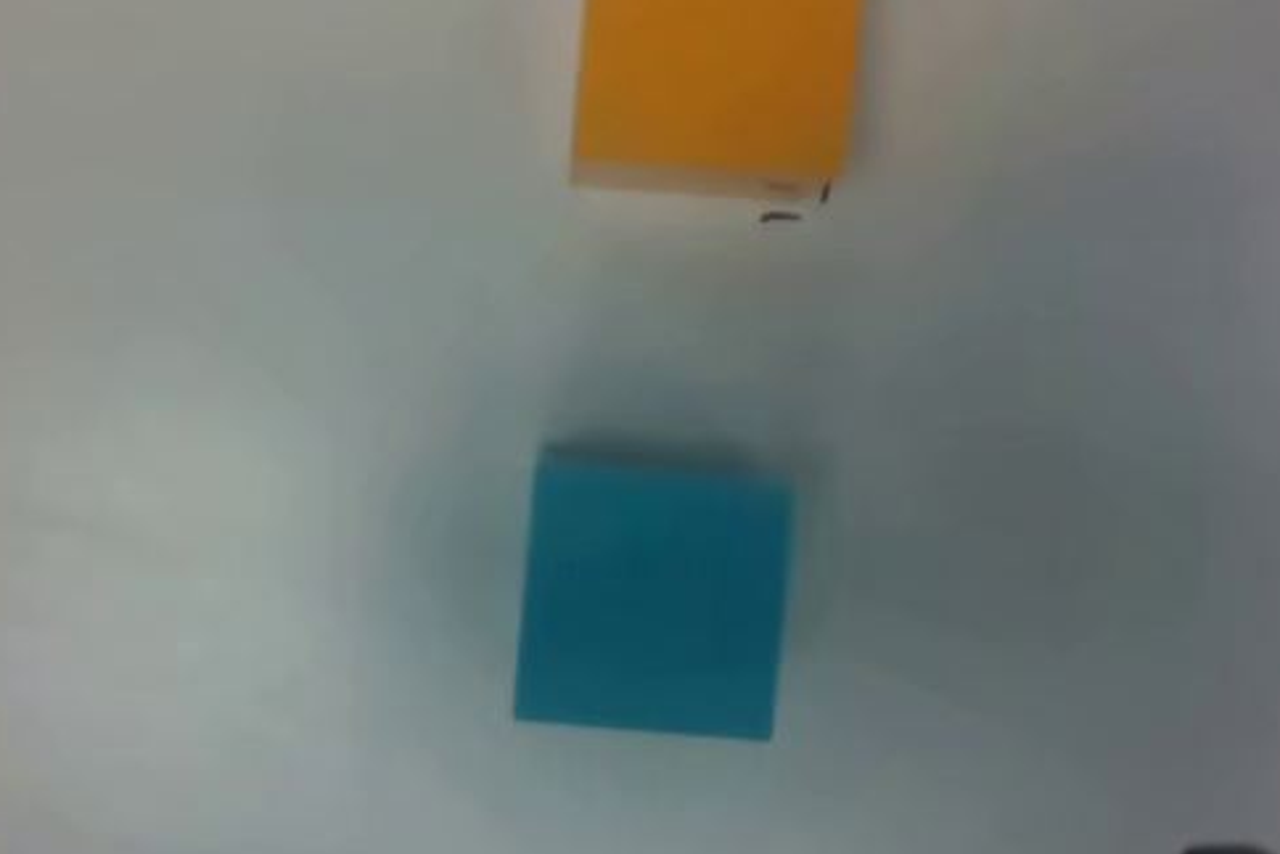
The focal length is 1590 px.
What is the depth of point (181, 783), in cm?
28.4
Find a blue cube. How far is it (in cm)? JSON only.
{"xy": [654, 590], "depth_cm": 24.0}
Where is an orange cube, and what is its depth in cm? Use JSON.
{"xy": [720, 38], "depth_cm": 22.8}
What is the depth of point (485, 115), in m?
0.273
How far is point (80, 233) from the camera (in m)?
0.276
